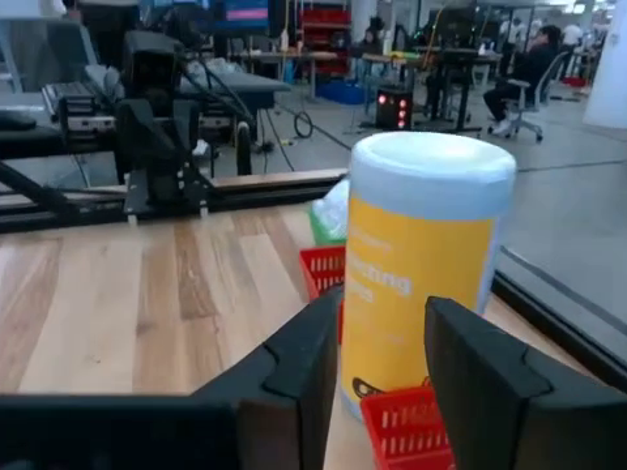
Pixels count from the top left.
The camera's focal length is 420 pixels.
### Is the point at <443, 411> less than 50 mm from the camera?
No

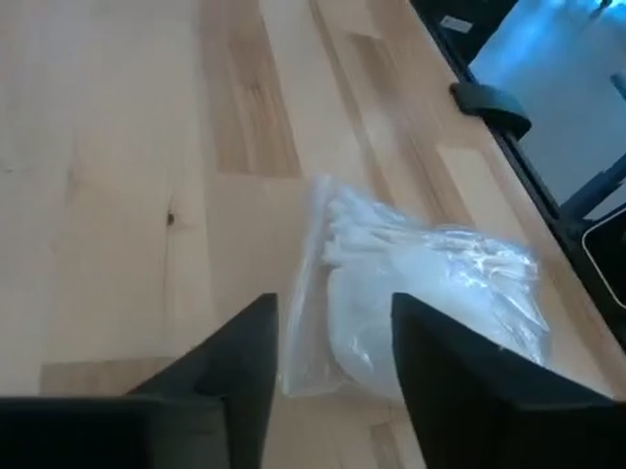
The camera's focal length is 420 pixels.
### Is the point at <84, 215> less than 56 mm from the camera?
No

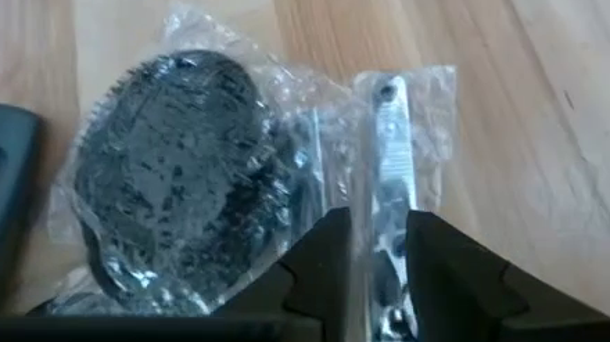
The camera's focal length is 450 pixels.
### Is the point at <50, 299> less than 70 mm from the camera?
No

